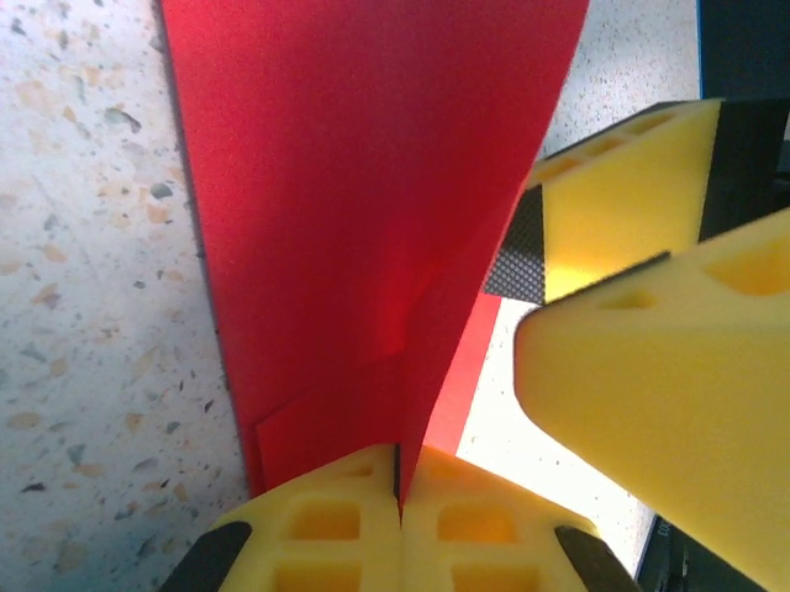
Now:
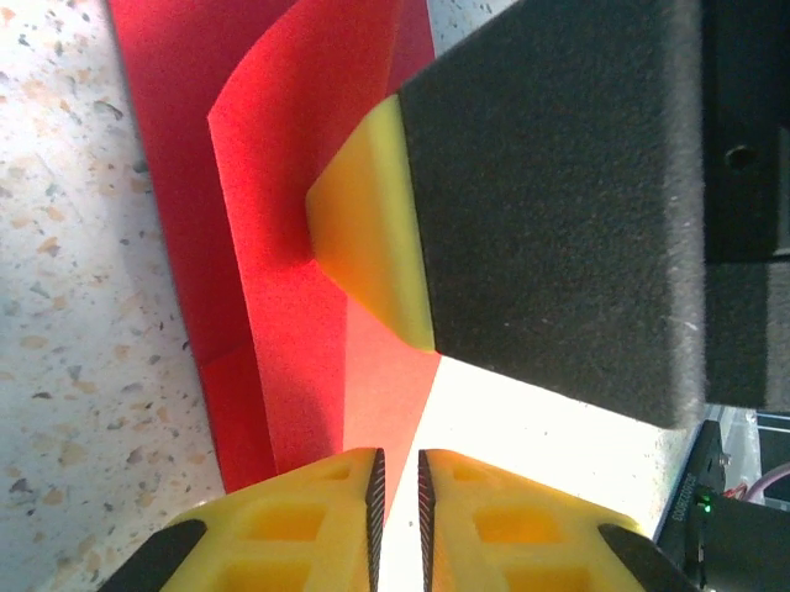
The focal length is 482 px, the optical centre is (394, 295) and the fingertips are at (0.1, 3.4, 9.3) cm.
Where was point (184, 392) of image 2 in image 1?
[205, 463]
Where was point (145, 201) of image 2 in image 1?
[164, 233]
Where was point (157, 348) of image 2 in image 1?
[175, 413]
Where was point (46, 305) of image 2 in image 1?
[41, 371]
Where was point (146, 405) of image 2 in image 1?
[161, 483]
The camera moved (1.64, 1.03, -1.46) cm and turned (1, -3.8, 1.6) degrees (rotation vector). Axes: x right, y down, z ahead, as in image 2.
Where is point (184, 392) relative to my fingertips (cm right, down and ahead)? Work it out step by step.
Same point in image 1: (205, 463)
Lens distortion: small
With the camera's turn undone = (205, 463) rotated by (-1, 3.8, -1.6) degrees = (245, 473)
Disparity in y = 473 − 392 = 81 px
Pixels from centre = 473 − 295 = 178 px
Depth = (focal length × move down − pixels from centre × move ahead) / disparity = (482 × 1.03 − 178 × (-1.46)) / 81 = (496.46 − (-259.88)) / 81 = 756.34 / 81 = 9.3 cm
Right of the camera = (x − centre x) × depth / focal length = (184 − 394) × 9.3 / 482 = -4.1 cm
Down from the camera = (y − centre y) × depth / focal length = (392 − 295) × 9.3 / 482 = 1.9 cm
Offset = (right, down, depth) − fingertips = (-4.1, 1.9, 9.3) − (0.1, 3.4, 9.3) = (-4.2, -1.5, 0.0) cm
Between the fingers? maybe
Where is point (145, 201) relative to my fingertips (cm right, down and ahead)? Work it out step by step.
Same point in image 1: (164, 233)
Lens distortion: small
With the camera's turn undone = (164, 233) rotated by (-1, 3.8, -1.6) degrees = (201, 249)
Disparity in x = 201 − 145 = 56 px
Pixels from centre = 201 − 394 = -193 px
Depth = (focal length × move right − pixels from centre × move ahead) / disparity = (482 × 1.64 − (-193) × (-1.46)) / 56 = (790.48 − 281.78) / 56 = 508.7 / 56 = 9.1 cm
Right of the camera = (x − centre x) × depth / focal length = (145 − 394) × 9.1 / 482 = -4.7 cm
Down from the camera = (y − centre y) × depth / focal length = (201 − 295) × 9.1 / 482 = -1.8 cm
Offset = (right, down, depth) − fingertips = (-4.7, -1.8, 9.1) − (0.1, 3.4, 9.3) = (-4.8, -5.2, -0.2) cm
Between the fingers? no
